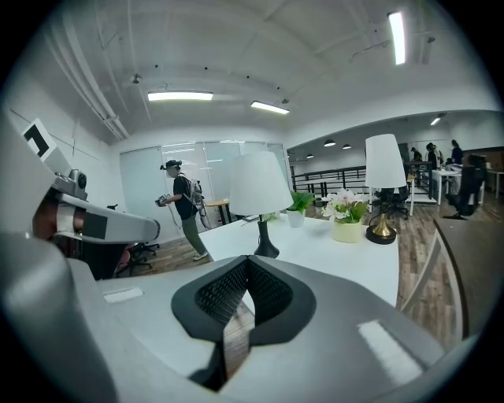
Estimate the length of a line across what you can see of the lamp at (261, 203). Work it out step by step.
Physical size ≈ 17.5 cm
Edges: (230, 202), (291, 205)
Size in pixels = √((291 - 230)² + (205 - 202)²) = 61 px
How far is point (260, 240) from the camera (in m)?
0.420
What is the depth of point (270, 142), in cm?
397.9
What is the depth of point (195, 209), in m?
1.542
